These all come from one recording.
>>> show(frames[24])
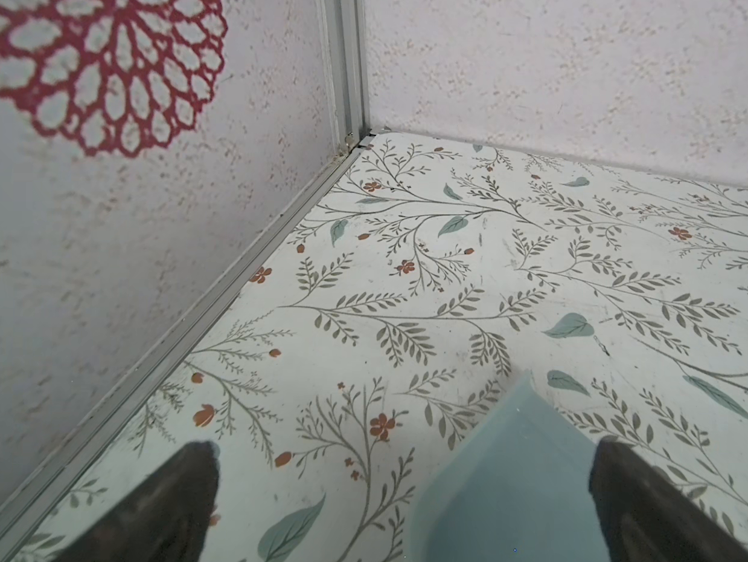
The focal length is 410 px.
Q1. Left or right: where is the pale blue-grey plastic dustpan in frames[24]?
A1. right

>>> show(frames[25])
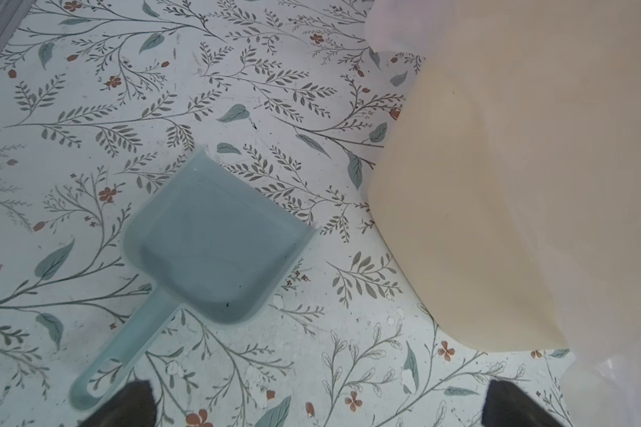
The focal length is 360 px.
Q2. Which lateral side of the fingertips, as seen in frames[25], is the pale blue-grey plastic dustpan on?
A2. left

